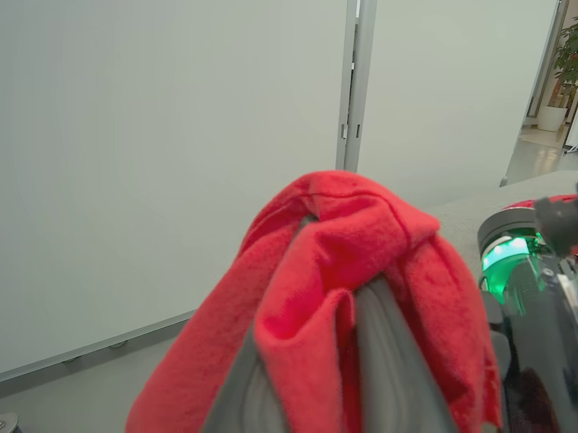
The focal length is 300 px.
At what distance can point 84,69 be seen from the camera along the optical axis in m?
0.461

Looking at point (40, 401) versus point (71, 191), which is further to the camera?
point (40, 401)

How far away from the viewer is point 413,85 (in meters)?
0.799

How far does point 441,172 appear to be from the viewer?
1030 millimetres

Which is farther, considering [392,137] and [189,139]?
[392,137]

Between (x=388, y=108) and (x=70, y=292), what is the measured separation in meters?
0.845

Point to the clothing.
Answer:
[320,265]

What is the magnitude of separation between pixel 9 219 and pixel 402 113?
2.943 ft

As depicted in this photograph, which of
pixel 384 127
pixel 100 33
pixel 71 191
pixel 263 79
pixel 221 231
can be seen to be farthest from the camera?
pixel 384 127

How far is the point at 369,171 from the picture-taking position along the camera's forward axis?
0.843 meters

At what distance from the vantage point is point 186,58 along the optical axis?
52.1 cm

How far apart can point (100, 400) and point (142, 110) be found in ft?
1.872

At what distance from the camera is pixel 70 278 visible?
575mm

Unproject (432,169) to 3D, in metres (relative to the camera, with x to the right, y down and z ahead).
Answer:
(0.513, -0.170, 0.995)

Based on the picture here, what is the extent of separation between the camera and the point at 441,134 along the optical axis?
3.097 feet

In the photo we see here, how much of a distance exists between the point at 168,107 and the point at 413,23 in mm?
648

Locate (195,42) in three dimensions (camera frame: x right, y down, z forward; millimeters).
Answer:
(-161, -305, 517)

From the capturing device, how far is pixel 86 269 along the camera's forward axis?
583 mm
